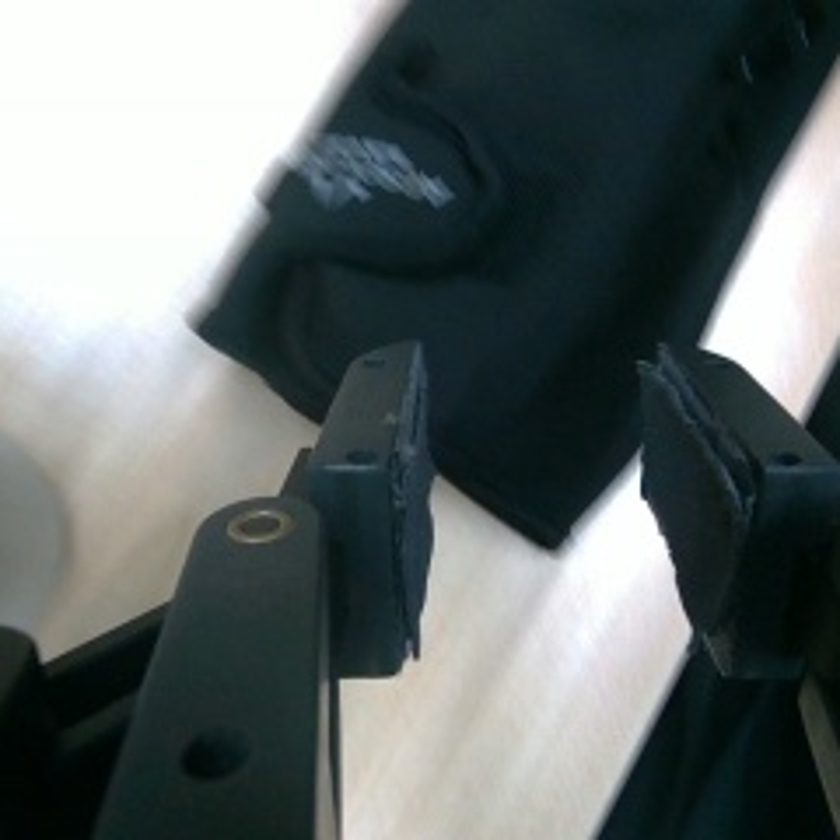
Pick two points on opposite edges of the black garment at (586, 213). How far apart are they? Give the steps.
True size ≈ 10.9 cm
Endpoints: (352, 84), (720, 287)
Size in the image = √((720 - 352)² + (287 - 84)²) = 420 px
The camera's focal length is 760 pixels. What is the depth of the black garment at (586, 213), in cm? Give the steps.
Depth = focal length × true size / size in the image = 760 × 10.9 / 420 = 19.7 cm
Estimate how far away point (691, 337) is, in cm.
20.2
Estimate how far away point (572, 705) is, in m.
0.190
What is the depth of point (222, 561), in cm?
7.0
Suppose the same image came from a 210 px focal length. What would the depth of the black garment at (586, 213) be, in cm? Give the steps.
Depth = focal length × true size / size in the image = 210 × 10.9 / 420 = 5.5 cm
